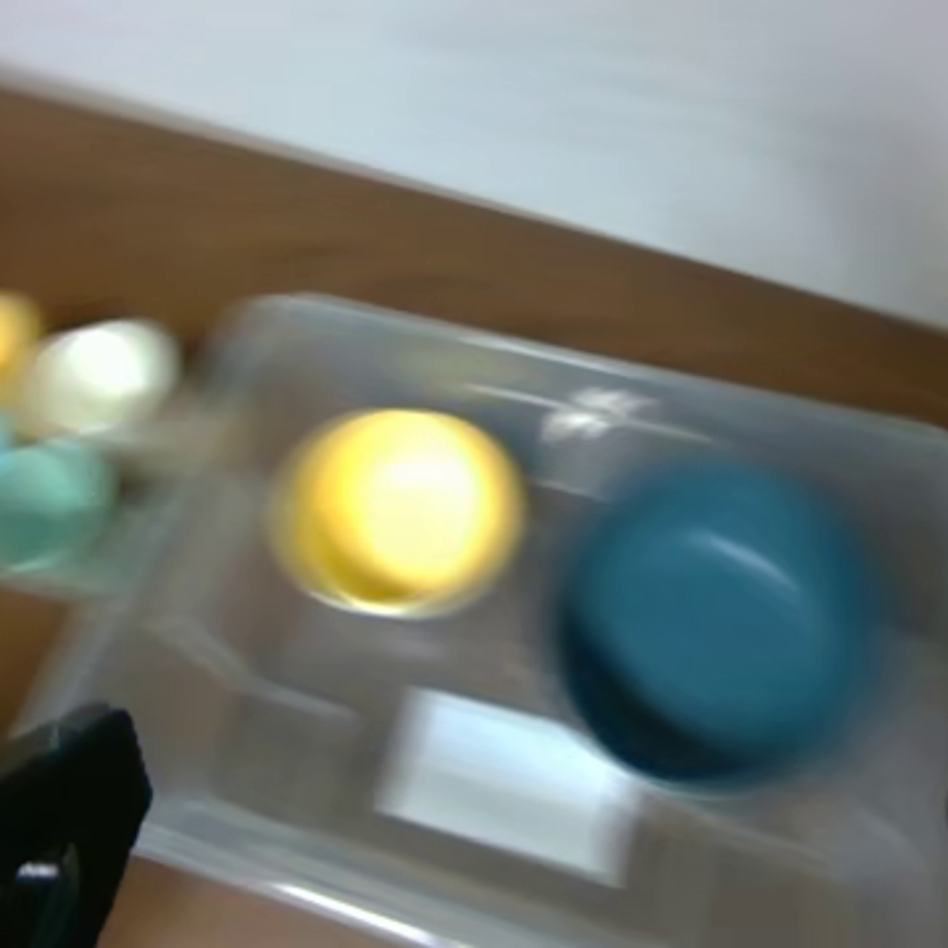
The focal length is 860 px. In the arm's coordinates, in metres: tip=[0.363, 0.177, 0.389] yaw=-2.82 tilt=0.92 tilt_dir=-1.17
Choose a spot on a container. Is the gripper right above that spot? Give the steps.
Container: at (393, 791)
Going straight down, the gripper lands at: (606, 890)
Error right in the picture ≈ -0.118 m
Error up in the picture ≈ 0.049 m
Picture right, in the arm's axes = (cos(yaw), sin(yaw)) = (cos(-2.82), sin(-2.82)) = (-0.949, -0.316)
Picture up, in the arm's axes = (-sin(yaw), cos(yaw)) = (0.316, -0.949)
Move = error right × picture right + error up × picture up = -0.118 × (-0.949, -0.316) + 0.049 × (0.316, -0.949) = (0.127, -0.009) m
Target = tip + move = (0.363, 0.177) + (0.127, -0.009) = (0.490, 0.168) m
Length of the move = √(0.127² + (-0.009)²) = 0.127 m
Lined up (within 0.02 m)? 0.127 ≥ 0.02, so no
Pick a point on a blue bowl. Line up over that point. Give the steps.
Blue bowl: at (720, 604)
Going straight down, the gripper lands at: (606, 890)
Error right in the picture ≈ 0.066 m
Error up in the picture ≈ 0.137 m
Picture right, in the arm's axes = (cos(yaw), sin(yaw)) = (cos(-2.82), sin(-2.82)) = (-0.949, -0.316)
Picture up, in the arm's axes = (-sin(yaw), cos(yaw)) = (0.316, -0.949)
Move = error right × picture right + error up × picture up = 0.066 × (-0.949, -0.316) + 0.137 × (0.316, -0.949) = (-0.019, -0.151) m
Target = tip + move = (0.363, 0.177) + (-0.019, -0.151) = (0.344, 0.026) m
Length of the move = √((-0.019)² + (-0.151)²) = 0.152 m
Lined up to begin with (within 0.02 m)? 0.152 ≥ 0.02, so no
